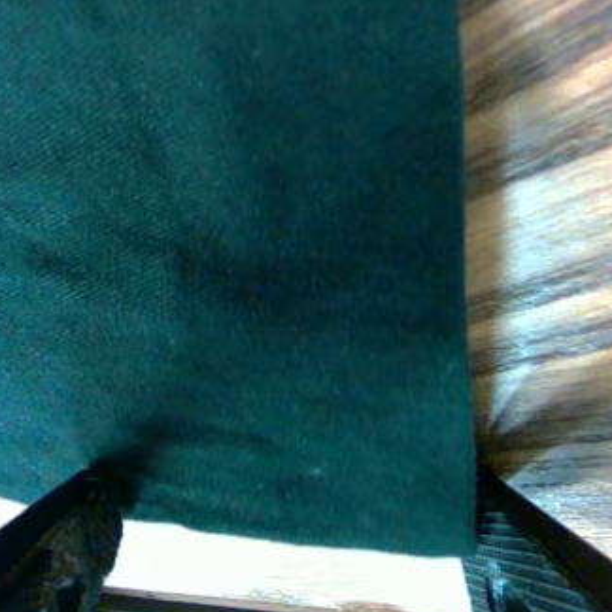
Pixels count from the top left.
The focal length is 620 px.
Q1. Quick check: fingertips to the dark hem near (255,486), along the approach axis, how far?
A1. 0.7cm

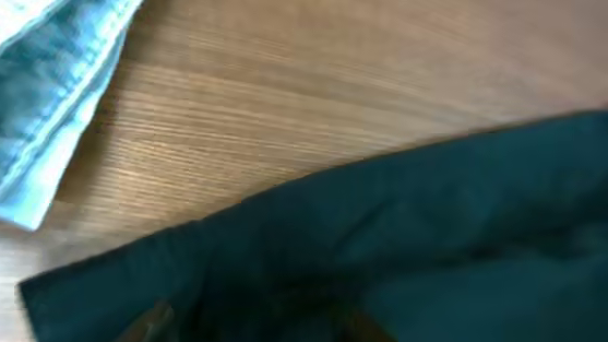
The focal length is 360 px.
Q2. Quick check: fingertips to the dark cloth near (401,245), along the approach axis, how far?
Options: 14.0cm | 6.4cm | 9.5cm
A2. 9.5cm

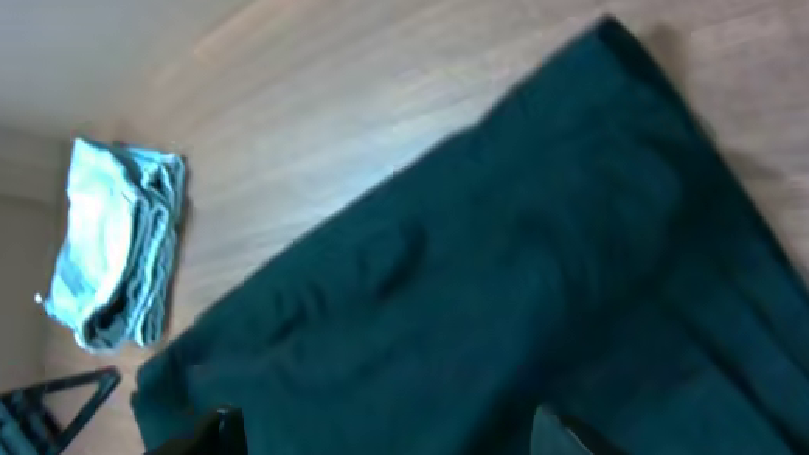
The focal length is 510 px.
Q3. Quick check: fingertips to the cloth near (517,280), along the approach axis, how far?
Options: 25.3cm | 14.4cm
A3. 14.4cm

